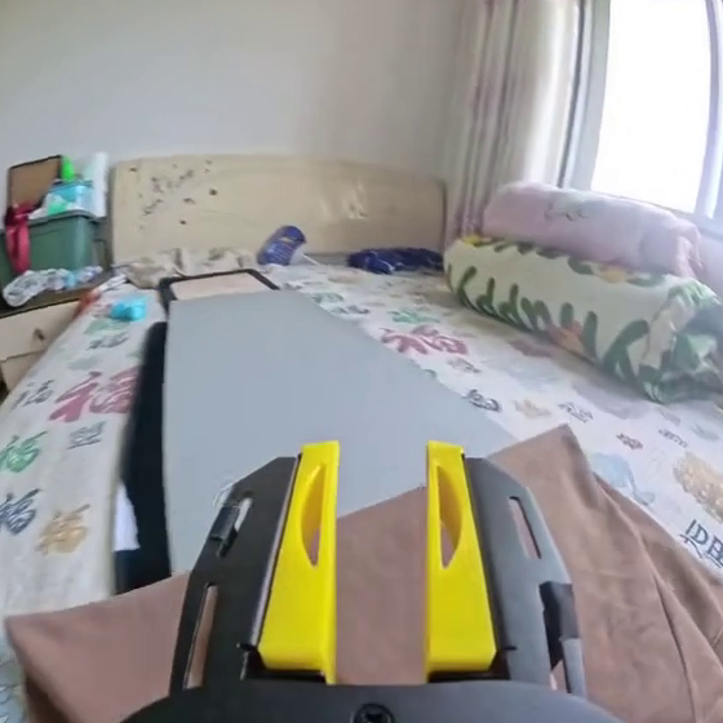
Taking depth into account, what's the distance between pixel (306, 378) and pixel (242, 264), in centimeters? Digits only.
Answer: 148.5
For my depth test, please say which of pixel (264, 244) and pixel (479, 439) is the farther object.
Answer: pixel (264, 244)
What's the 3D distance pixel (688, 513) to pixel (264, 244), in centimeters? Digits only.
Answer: 239.4
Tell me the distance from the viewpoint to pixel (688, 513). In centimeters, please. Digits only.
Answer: 39.4
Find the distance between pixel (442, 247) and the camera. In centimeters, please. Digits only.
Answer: 273.1
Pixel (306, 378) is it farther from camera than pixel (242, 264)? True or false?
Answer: False.
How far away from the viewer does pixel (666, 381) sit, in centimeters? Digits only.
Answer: 83.6
